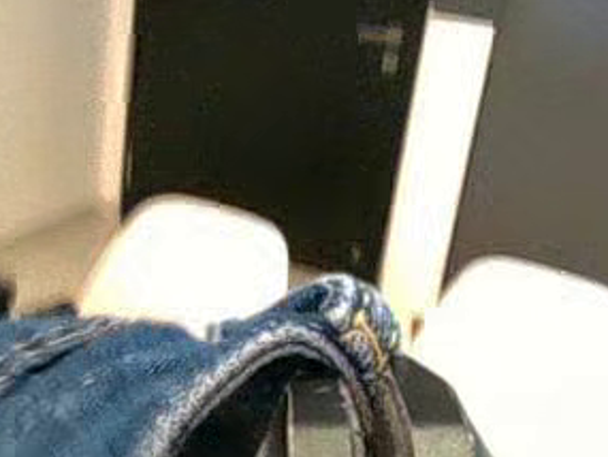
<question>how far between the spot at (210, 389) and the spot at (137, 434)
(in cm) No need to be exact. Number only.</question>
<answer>1</answer>
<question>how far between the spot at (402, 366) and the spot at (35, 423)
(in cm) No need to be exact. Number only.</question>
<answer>5</answer>
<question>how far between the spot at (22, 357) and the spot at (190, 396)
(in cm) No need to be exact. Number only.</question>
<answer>5</answer>
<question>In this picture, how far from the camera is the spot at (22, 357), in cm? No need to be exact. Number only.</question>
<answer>13</answer>
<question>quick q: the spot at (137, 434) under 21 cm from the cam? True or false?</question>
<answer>true</answer>
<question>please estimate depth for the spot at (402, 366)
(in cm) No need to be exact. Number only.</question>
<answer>10</answer>
